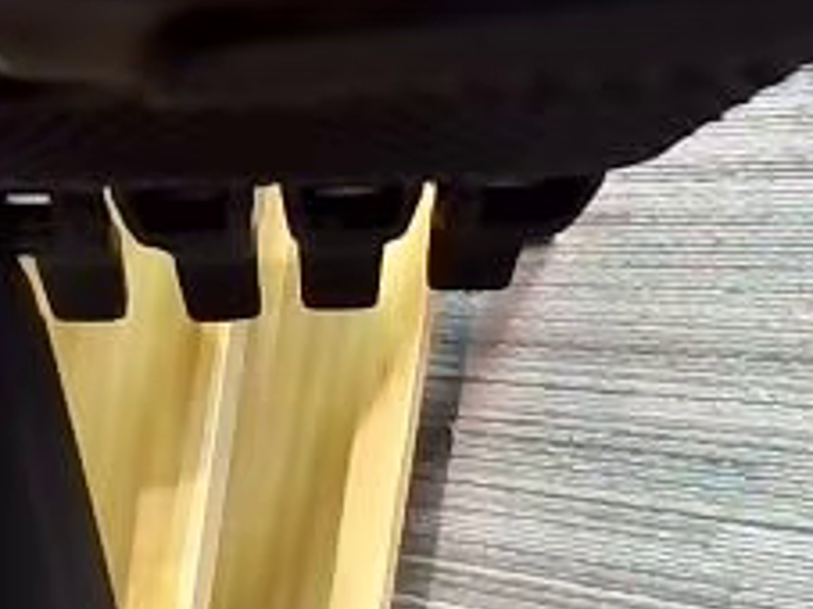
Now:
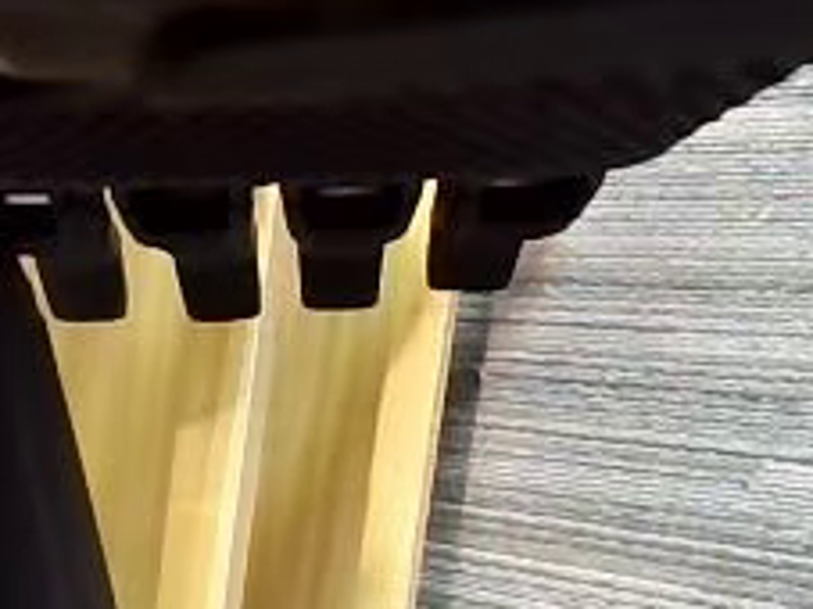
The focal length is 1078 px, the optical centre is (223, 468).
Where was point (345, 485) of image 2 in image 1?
[317, 539]
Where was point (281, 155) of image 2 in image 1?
on the gripper
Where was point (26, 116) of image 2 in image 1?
on the gripper
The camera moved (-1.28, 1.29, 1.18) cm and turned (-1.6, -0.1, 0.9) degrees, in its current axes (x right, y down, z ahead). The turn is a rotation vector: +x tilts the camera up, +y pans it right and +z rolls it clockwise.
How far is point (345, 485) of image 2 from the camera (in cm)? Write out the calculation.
Same point in image 1: (317, 539)
Lens distortion: small
Without the rotation = (317, 539) rotated by (1.6, 0.1, -0.9) degrees = (320, 507)
Shift in x = 320 - 345 = -25 px
Pixels from centre = 320 - 223 = 97 px
Depth = (focal length * move right - pixels from centre * move ahead) / shift = (1078 * (-1.28) - 97 * 1.18) / (-25) = (-1379.84 - 114.46) / (-25) = -1494.3 / (-25) = 59.8 cm
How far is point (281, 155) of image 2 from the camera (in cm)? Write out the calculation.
Same point in image 1: it moves with the camera, so can't triangulate
Depth by eye ~ 7.1 cm
